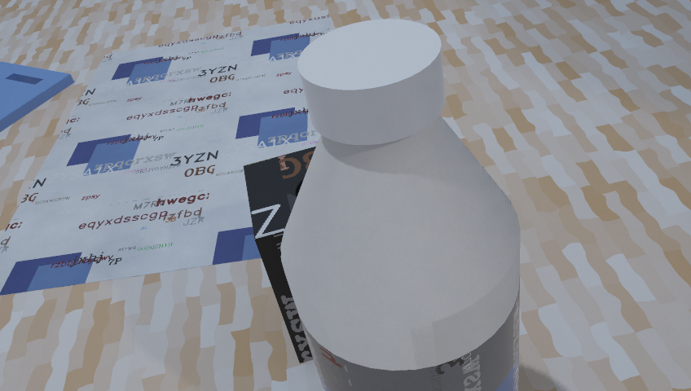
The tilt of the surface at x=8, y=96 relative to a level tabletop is 0 deg.
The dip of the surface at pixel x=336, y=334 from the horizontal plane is 90 deg.
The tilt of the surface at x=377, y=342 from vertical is 0 deg.
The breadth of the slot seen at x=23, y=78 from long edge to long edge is 0.009 m.
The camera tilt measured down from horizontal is 39 deg.
